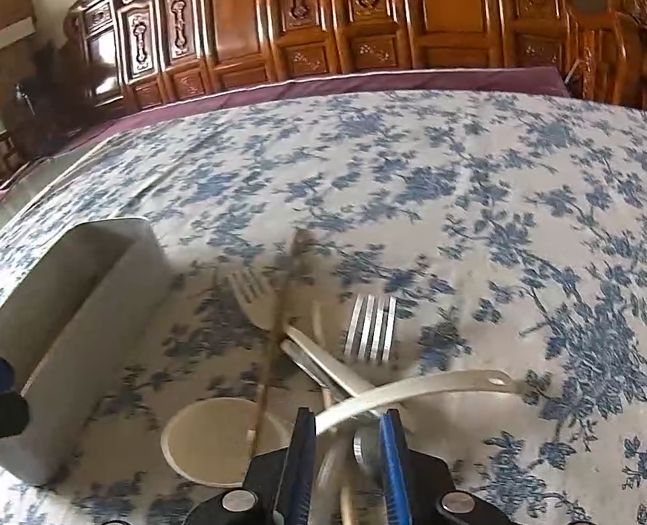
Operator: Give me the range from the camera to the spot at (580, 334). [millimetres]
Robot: Roughly 202 millimetres
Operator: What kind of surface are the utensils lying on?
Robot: A white cloth with blue flowers
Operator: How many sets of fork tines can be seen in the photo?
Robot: Two
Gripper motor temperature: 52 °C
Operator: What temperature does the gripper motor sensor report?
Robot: 52 °C
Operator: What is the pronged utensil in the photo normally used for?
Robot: Eating food
